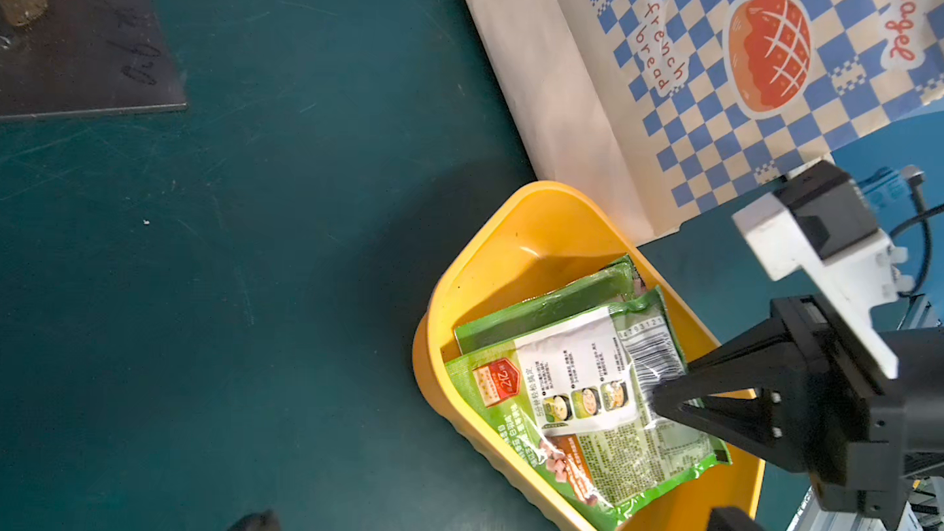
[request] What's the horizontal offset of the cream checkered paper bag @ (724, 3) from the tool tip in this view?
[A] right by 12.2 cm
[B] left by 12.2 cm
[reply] A
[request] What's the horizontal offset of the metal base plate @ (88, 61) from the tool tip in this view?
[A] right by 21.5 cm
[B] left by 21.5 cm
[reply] B
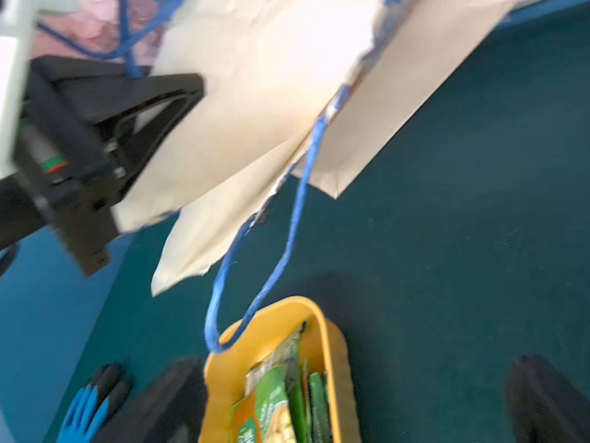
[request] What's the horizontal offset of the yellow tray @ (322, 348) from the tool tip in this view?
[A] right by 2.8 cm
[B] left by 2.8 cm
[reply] B
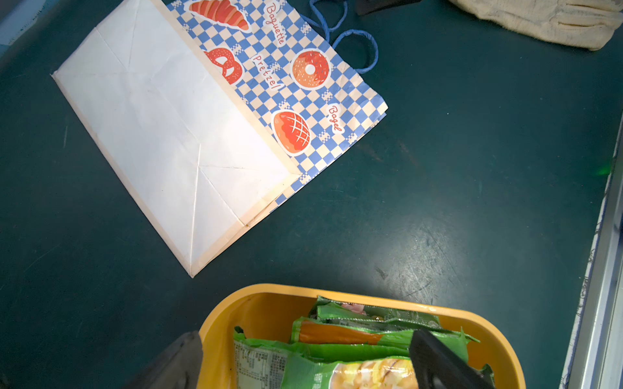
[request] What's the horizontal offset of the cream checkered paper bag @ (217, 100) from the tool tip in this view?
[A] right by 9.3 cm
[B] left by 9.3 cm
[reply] B
